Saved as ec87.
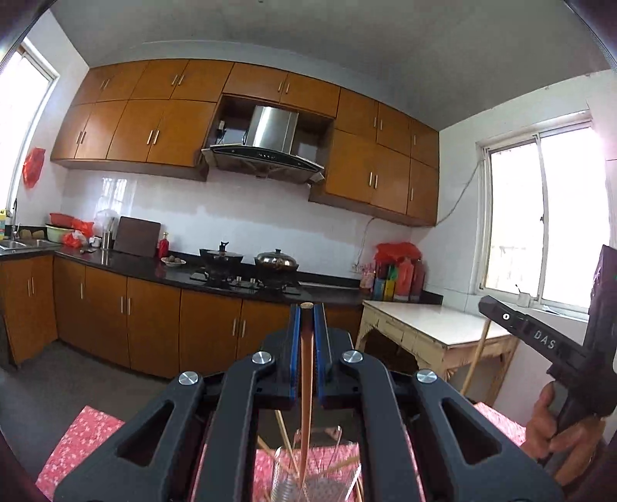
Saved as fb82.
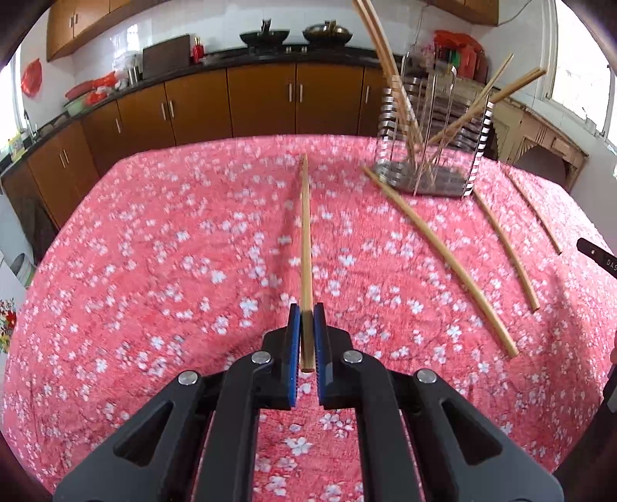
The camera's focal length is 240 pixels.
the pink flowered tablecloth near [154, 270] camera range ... 0.16 metres.
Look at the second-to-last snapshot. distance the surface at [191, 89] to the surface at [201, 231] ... 1.11 metres.
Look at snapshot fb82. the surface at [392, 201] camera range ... 0.23 metres.
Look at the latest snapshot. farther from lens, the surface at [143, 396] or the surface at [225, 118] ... The surface at [225, 118].
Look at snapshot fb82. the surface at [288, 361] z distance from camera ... 0.07 metres.
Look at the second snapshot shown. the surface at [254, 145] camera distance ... 0.32 metres.
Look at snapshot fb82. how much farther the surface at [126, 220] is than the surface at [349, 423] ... 0.10 metres.
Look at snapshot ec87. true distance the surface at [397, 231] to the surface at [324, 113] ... 1.26 metres.
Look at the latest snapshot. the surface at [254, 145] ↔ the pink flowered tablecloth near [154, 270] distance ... 0.23 metres.
